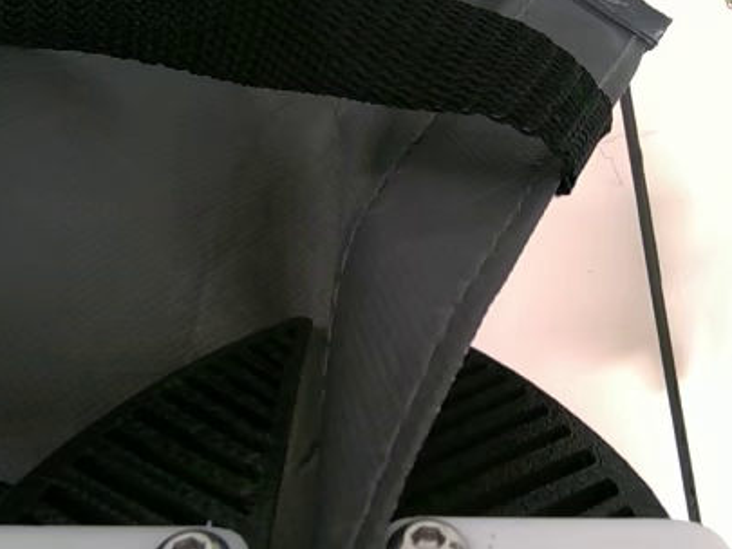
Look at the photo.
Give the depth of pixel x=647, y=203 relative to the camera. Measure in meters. 0.568m
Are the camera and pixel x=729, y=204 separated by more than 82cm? no
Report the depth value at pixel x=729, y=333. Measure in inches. 24.3in
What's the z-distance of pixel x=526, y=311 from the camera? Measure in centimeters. 47.0cm
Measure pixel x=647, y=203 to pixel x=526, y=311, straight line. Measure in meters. 0.178m
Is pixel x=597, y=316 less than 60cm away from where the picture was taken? yes
